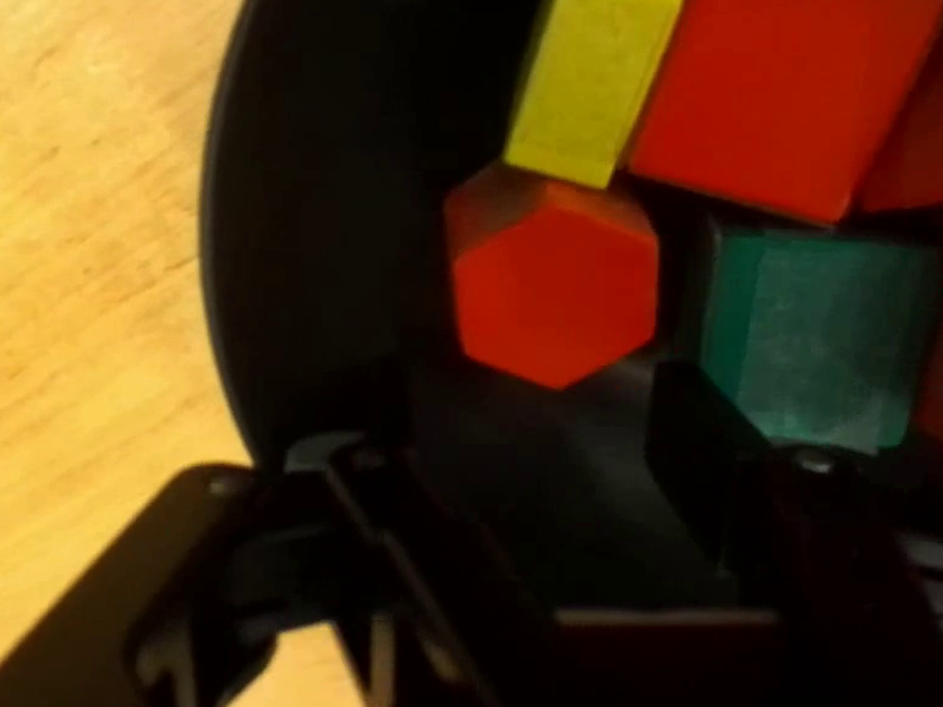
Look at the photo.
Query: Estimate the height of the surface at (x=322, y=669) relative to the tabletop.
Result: ~0.0 centimeters.
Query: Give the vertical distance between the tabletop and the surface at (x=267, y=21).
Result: ~6.0 centimeters.
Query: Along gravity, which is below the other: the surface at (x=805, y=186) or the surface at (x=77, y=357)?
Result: The surface at (x=77, y=357).
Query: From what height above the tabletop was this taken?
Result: ~18.0 centimeters.
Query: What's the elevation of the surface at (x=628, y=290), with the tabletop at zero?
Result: ~4.6 centimeters.
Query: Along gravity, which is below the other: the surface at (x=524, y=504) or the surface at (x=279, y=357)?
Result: The surface at (x=524, y=504).
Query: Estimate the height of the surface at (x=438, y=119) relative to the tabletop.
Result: ~2.0 centimeters.
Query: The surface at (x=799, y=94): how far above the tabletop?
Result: ~3.8 centimeters.
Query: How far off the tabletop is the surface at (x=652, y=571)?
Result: ~3.7 centimeters.
